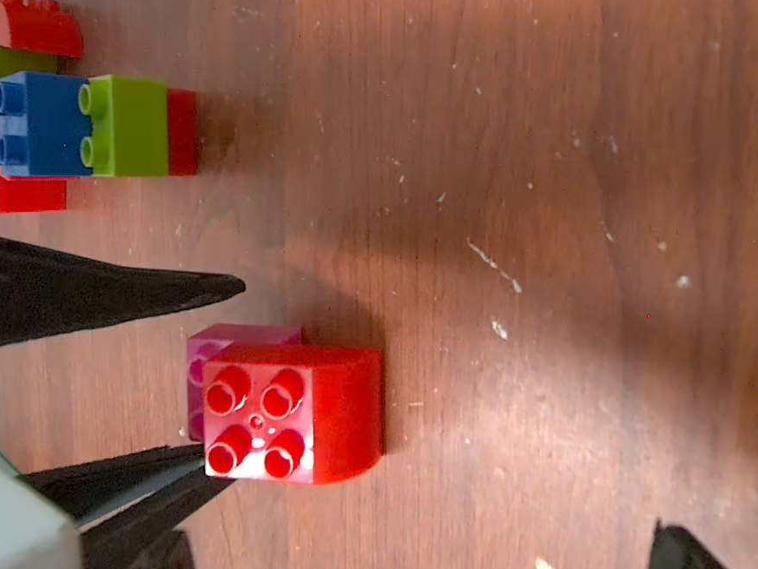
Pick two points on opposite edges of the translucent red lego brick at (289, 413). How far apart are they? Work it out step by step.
True size ≈ 4.8 cm
Edges: (204, 409), (382, 418)
Size in pixels = √((382 − 204)² + (418 − 409)²) = 178 px
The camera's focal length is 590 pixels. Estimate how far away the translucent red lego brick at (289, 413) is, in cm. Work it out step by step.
Depth = focal length × true size ÷ size in pixels = 590 × 4.8 ÷ 178 = 15.9 cm
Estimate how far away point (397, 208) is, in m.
0.166
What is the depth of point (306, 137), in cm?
18.8
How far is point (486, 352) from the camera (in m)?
0.151
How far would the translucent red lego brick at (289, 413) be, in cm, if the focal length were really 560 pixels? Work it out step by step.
Depth = focal length × true size ÷ size in pixels = 560 × 4.8 ÷ 178 = 15.1 cm
